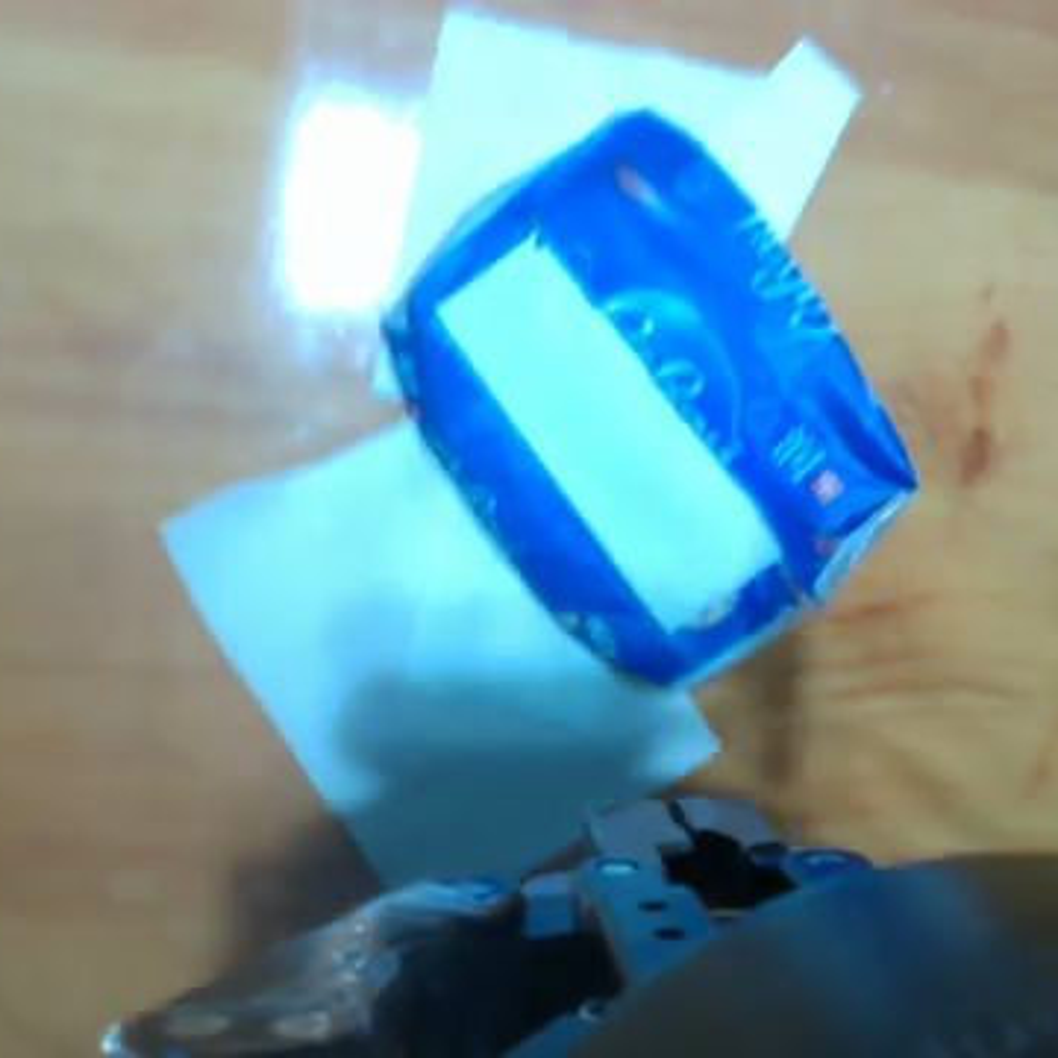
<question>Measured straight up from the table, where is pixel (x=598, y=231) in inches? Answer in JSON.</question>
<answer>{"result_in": 1.7}</answer>
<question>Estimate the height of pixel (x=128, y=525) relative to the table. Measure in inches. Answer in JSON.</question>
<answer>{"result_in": 0.0}</answer>
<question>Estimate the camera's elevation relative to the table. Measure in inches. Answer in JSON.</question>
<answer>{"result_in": 16.6}</answer>
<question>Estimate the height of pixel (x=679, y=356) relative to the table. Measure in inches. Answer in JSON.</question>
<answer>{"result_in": 1.6}</answer>
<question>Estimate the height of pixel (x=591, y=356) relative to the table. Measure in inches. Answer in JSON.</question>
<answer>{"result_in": 1.7}</answer>
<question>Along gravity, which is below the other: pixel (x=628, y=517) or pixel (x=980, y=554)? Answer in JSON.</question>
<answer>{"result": "pixel (x=980, y=554)"}</answer>
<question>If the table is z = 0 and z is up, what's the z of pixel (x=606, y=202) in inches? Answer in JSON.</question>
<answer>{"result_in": 1.7}</answer>
